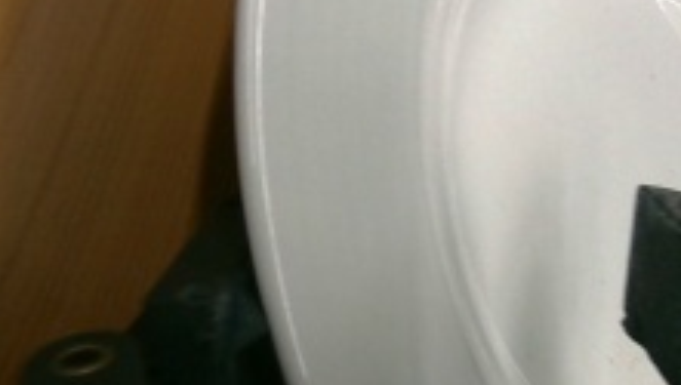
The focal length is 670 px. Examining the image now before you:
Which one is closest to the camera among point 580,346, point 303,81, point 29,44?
point 303,81

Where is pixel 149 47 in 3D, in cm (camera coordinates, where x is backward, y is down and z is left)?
(-10.6, -2.2, 2.9)

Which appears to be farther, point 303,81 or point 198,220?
point 198,220

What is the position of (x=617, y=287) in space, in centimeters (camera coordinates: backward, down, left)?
(-13.2, 1.9, -5.7)

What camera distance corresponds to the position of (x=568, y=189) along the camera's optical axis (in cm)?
12.7

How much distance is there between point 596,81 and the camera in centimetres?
14.0

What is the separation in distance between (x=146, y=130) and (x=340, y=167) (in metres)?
0.040

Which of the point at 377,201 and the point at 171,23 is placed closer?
the point at 377,201

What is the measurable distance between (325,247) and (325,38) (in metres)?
0.033

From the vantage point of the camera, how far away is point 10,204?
94 mm

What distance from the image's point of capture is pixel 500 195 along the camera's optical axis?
0.113m

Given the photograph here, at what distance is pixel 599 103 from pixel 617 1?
0.093ft

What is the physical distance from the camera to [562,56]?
133mm

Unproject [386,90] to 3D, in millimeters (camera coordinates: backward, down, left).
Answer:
(-83, -13, -6)

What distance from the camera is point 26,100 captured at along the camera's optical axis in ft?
0.316

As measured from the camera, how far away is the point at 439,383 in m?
0.081

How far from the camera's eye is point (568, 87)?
133 mm

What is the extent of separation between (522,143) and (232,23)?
0.180ft

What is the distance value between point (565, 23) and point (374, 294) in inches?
3.39

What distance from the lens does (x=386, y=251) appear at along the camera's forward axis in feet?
0.260

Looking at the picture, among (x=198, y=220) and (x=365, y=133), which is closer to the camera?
(x=365, y=133)

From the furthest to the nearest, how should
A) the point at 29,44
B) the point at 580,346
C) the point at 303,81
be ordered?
the point at 580,346, the point at 29,44, the point at 303,81

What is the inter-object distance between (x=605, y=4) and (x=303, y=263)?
109 millimetres
